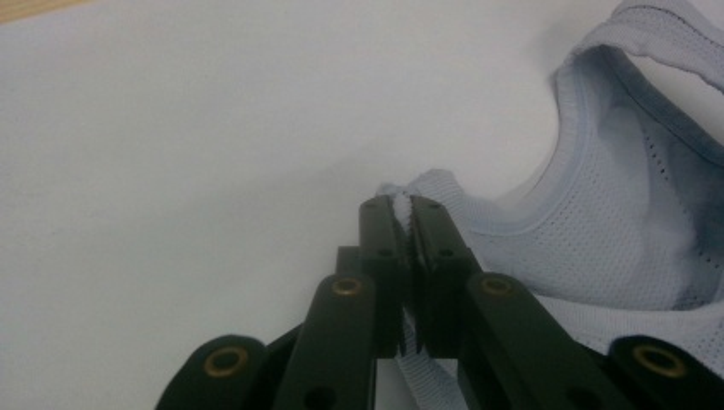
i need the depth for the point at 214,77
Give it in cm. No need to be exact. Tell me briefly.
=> It's roughly 16 centimetres from the lens.
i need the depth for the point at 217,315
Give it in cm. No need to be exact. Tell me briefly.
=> It's roughly 13 centimetres from the lens.
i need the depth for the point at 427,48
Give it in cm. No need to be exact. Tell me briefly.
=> It's roughly 19 centimetres from the lens.
